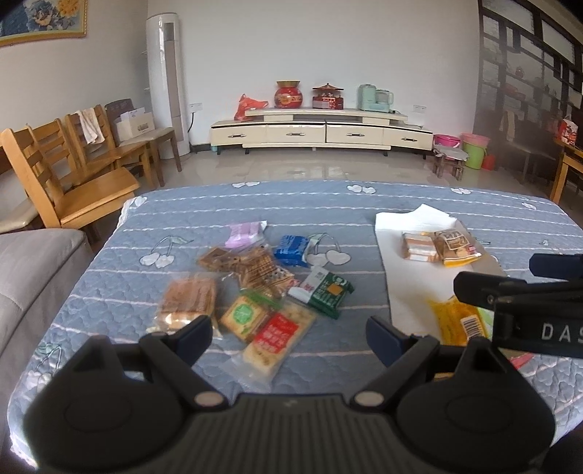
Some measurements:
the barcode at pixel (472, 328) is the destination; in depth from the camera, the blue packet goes closer
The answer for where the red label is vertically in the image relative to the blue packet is down.
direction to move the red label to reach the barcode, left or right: right
